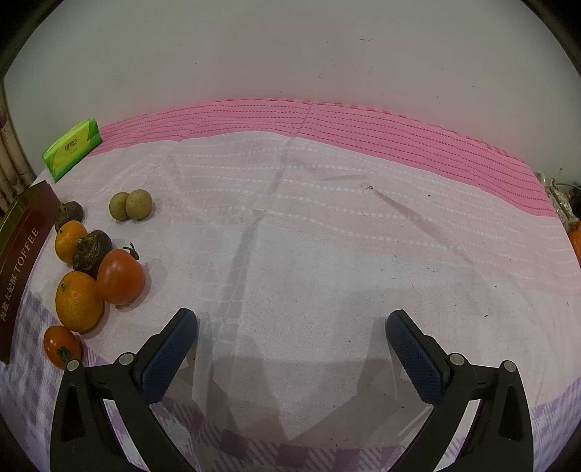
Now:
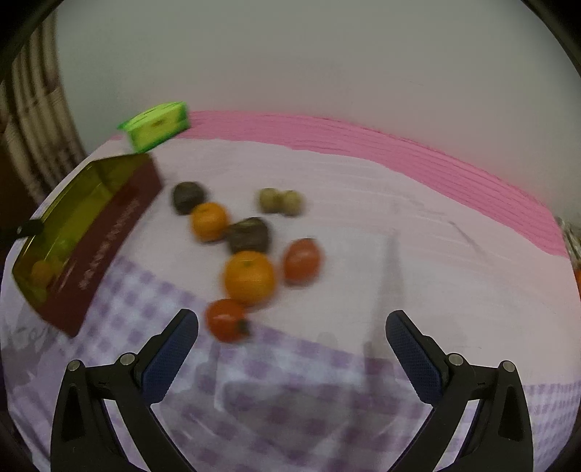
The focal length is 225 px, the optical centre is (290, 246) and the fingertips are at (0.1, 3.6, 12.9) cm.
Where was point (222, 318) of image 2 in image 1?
[51, 345]
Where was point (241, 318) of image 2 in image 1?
[60, 345]
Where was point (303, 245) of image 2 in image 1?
[112, 259]
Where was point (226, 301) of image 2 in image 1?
[55, 327]
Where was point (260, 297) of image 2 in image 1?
[77, 321]
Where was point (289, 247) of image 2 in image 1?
[101, 262]
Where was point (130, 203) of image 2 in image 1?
[31, 233]
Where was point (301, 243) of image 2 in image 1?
[109, 256]
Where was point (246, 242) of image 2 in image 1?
[81, 260]
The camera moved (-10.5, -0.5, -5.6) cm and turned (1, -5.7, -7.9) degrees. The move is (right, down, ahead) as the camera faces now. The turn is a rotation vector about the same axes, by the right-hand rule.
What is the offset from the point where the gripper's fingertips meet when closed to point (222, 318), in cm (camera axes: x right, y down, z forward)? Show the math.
In image 1: (51, 345)
Lens distortion: too large to triangulate
Estimated depth: about 13.3 cm
Right of the camera: about -4.3 cm
Down from the camera: about 4.6 cm
From the fingertips = (right, down, depth) - fingertips = (-4.3, 4.6, 13.3) - (0.1, 3.6, 12.9) = (-4.4, 1.0, 0.4) cm
Would the fingertips close on that exact spot? maybe
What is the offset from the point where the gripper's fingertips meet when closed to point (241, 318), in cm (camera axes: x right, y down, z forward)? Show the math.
In image 1: (60, 345)
Lens distortion: too large to triangulate
Estimated depth: about 13.6 cm
Right of the camera: about -3.2 cm
Down from the camera: about 4.6 cm
From the fingertips = (right, down, depth) - fingertips = (-3.2, 4.6, 13.6) - (0.1, 3.6, 12.9) = (-3.3, 1.0, 0.7) cm
Would the fingertips close on that exact spot? maybe
